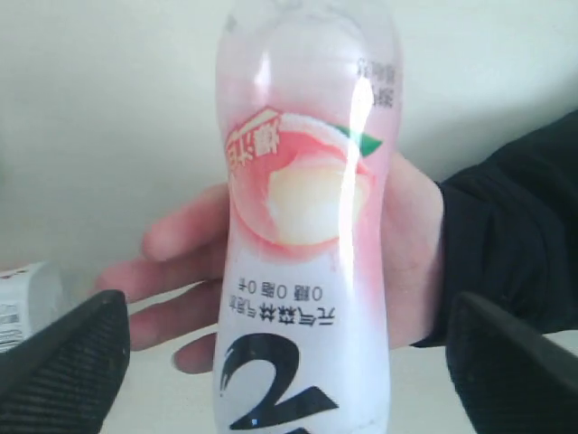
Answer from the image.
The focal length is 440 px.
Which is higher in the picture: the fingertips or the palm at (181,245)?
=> In the picture, the palm at (181,245) appears higher than the fingertips.
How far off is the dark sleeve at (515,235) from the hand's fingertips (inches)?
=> Distance is 4.7 inches.
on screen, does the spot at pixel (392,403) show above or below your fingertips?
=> The spot at pixel (392,403) appears below the fingertips in the camera image.
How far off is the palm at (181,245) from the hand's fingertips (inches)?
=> Distance is 2.4 inches.
